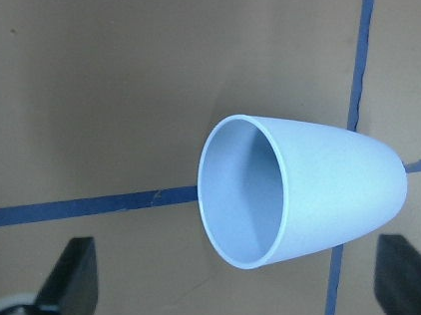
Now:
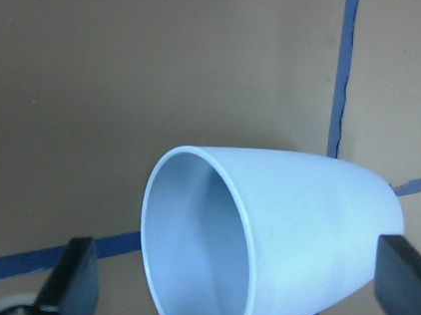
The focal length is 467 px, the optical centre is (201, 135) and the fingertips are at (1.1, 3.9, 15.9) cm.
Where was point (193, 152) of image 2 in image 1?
[243, 118]
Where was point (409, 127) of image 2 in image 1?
[418, 113]
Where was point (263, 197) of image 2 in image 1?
[298, 154]
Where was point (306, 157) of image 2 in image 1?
[332, 129]
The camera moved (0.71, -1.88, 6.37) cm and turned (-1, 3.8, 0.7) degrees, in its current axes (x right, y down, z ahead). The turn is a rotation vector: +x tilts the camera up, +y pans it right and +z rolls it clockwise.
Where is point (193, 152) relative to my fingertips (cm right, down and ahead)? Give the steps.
Same point in image 1: (243, 118)
Lens distortion: small
Corrected for the turn = (243, 118) rotated by (1, -3.8, -0.7) degrees = (212, 110)
Parallax in y = 110 - 152 = -42 px
Pixels from centre = 110 - 135 = -25 px
Depth = (focal length * move down - pixels from centre * move ahead) / parallax = (467 * (-1.88) - (-25) * 6.37) / (-42) = (-877.96 - (-159.25)) / (-42) = -718.71 / (-42) = 17.1 cm
Right of the camera = (x - centre x) * depth / focal length = (193 - 201) * 17.1 / 467 = -0.3 cm
Down from the camera = (y - centre y) * depth / focal length = (152 - 135) * 17.1 / 467 = 0.6 cm
Offset = (right, down, depth) - fingertips = (-0.3, 0.6, 17.1) - (1.1, 3.9, 15.9) = (-1.4, -3.3, 1.2) cm
Would closing now pinch that exact spot? no
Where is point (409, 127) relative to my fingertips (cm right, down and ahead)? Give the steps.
Same point in image 1: (418, 113)
Lens distortion: small
Corrected for the turn = (418, 113) rotated by (1, -3.8, -0.7) degrees = (381, 103)
Parallax in x = 381 - 409 = -28 px
Pixels from centre = 381 - 201 = 180 px
Depth = (focal length * move right - pixels from centre * move ahead) / parallax = (467 * 0.71 - 180 * 6.37) / (-28) = (331.57 - 1146.6) / (-28) = -815.03 / (-28) = 29.1 cm
Right of the camera = (x - centre x) * depth / focal length = (409 - 201) * 29.1 / 467 = 13.0 cm
Down from the camera = (y - centre y) * depth / focal length = (127 - 135) * 29.1 / 467 = -0.5 cm
Offset = (right, down, depth) - fingertips = (13.0, -0.5, 29.1) - (1.1, 3.9, 15.9) = (11.9, -4.4, 13.2) cm
Would closing now pinch that exact spot? no
